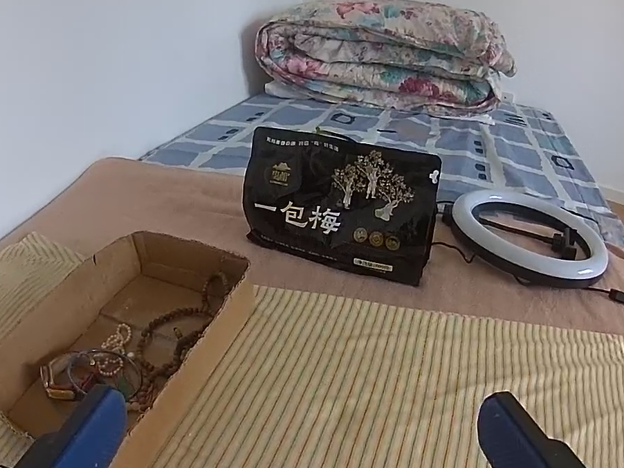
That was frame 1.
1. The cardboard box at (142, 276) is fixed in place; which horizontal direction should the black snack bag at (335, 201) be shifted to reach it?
Left
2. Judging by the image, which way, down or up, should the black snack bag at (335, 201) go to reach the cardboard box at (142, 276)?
Down
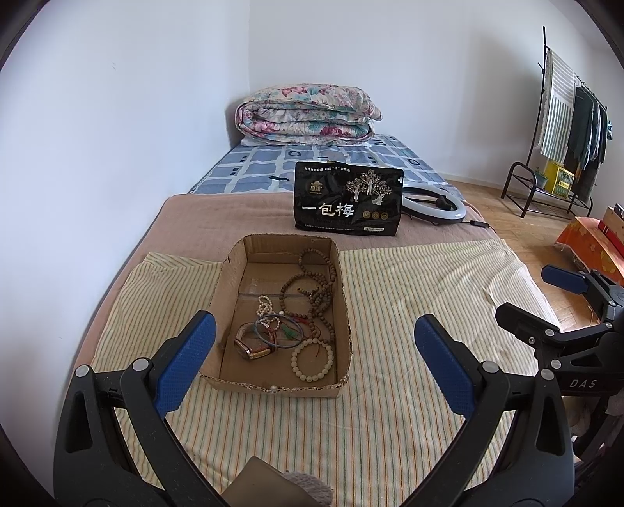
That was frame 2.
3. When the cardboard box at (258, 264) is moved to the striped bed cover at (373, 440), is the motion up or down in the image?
Down
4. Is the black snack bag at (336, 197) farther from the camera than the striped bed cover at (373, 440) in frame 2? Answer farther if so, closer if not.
Farther
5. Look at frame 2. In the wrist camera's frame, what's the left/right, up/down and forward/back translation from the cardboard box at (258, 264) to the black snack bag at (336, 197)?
Right 15.1 cm, then up 13.8 cm, then forward 7.0 cm
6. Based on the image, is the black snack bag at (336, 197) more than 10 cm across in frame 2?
Yes
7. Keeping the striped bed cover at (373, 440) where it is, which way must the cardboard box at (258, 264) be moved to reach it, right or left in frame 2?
Right
